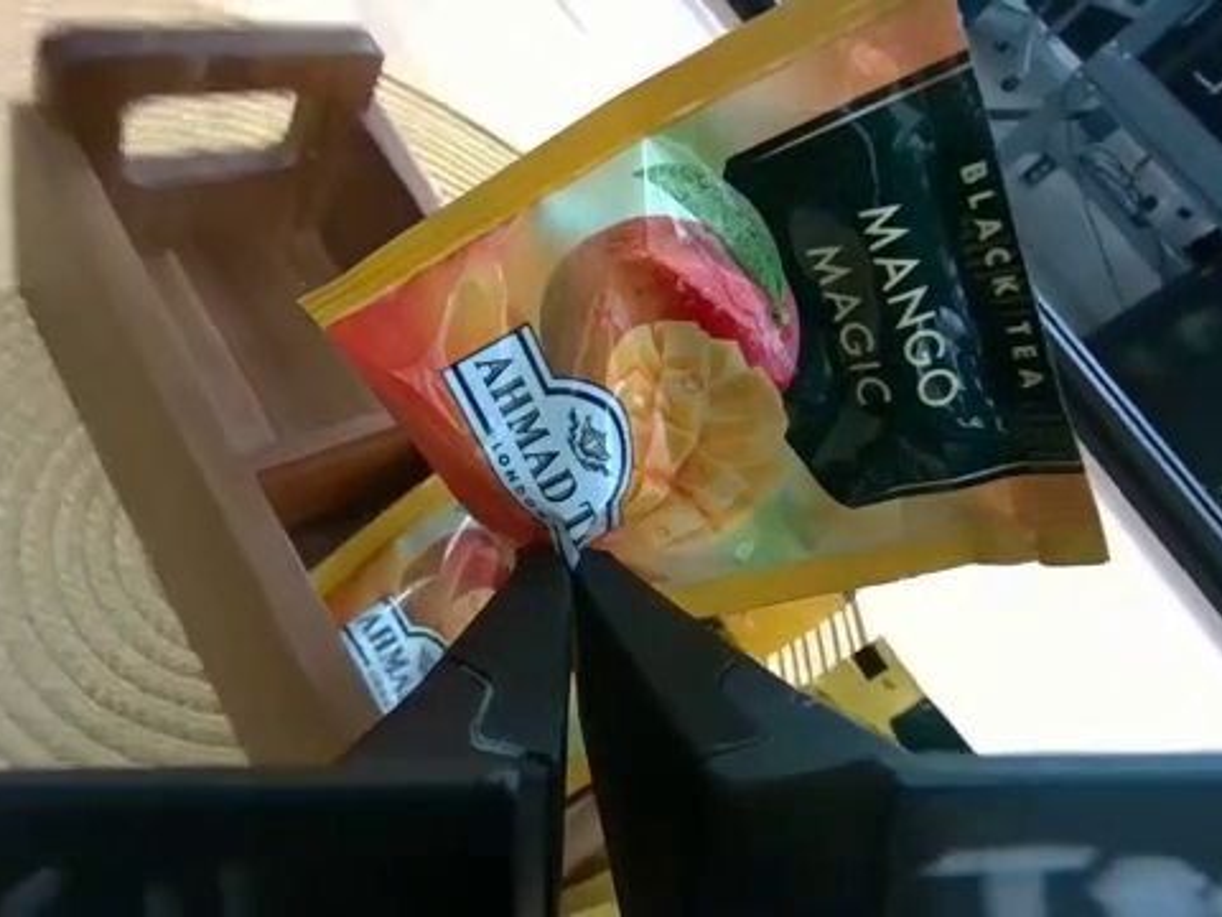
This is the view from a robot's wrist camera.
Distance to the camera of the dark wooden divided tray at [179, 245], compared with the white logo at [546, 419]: farther.
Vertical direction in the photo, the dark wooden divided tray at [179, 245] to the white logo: down.
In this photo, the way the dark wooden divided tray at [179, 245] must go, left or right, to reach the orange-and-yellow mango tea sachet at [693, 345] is right.
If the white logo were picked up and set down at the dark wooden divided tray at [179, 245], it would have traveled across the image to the left.
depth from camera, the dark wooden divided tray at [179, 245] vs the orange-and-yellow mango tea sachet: farther
